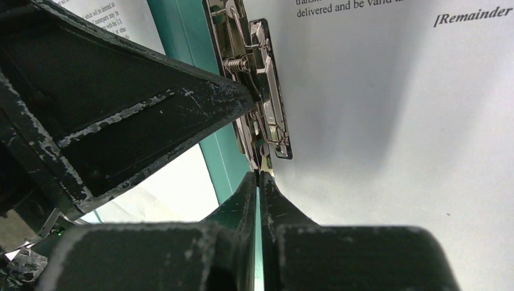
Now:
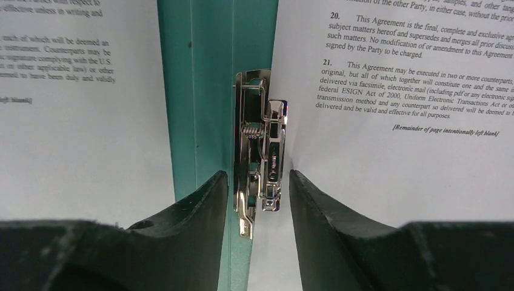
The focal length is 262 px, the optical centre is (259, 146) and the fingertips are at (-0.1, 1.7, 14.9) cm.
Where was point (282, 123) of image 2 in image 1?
[267, 48]
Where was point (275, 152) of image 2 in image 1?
[265, 85]
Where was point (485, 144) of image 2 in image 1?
out of view
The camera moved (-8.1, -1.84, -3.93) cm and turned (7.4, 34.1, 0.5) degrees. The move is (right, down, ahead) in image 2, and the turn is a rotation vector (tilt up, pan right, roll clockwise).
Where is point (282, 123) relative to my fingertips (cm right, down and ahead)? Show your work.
In image 1: (267, 48)
Lens distortion: small
Corrected for the turn = (267, 48) rotated by (-7.4, -34.1, -0.5) degrees = (96, 73)
Parallax in x = 96 - 282 = -186 px
Pixels from centre = 96 - 259 = -163 px
Depth = (focal length * move right - pixels from centre * move ahead) / parallax = (262 * (-8.1) - (-163) * (-3.93)) / (-186) = (-2122.2 - 640.59) / (-186) = -2762.79 / (-186) = 14.9 cm
Right of the camera = (x - centre x) * depth / focal length = (282 - 259) * 14.9 / 262 = 1.3 cm
Down from the camera = (y - centre y) * depth / focal length = (123 - 146) * 14.9 / 262 = -1.3 cm
From the fingertips = (right, down, depth) - fingertips = (1.3, -1.3, 14.9) - (-0.1, 1.7, 14.9) = (1.4, -3.0, 0.0) cm
Between the fingers? no
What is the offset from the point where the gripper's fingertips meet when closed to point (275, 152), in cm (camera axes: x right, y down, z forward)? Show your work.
In image 1: (265, 85)
Lens distortion: small
Corrected for the turn = (265, 85) rotated by (-7.4, -34.1, -0.5) degrees = (92, 114)
Parallax in x = 92 - 275 = -183 px
Pixels from centre = 92 - 259 = -167 px
Depth = (focal length * move right - pixels from centre * move ahead) / parallax = (262 * (-8.1) - (-167) * (-3.93)) / (-183) = (-2122.2 - 656.31) / (-183) = -2778.51 / (-183) = 15.2 cm
Right of the camera = (x - centre x) * depth / focal length = (275 - 259) * 15.2 / 262 = 0.9 cm
Down from the camera = (y - centre y) * depth / focal length = (152 - 146) * 15.2 / 262 = 0.3 cm
From the fingertips = (right, down, depth) - fingertips = (0.9, 0.3, 15.2) - (-0.1, 1.7, 14.9) = (1.0, -1.4, 0.3) cm
Between the fingers? maybe
